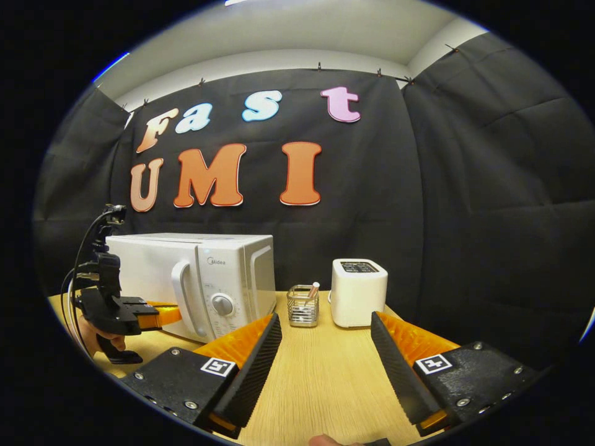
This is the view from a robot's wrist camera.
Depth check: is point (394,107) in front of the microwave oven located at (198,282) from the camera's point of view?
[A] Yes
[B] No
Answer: B
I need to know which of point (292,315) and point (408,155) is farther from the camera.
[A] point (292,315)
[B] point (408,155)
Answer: B
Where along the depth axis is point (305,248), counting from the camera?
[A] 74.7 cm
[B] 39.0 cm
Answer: A
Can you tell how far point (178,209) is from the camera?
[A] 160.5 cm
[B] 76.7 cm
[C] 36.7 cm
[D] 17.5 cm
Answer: B
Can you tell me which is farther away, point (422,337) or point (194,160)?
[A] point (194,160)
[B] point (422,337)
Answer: A
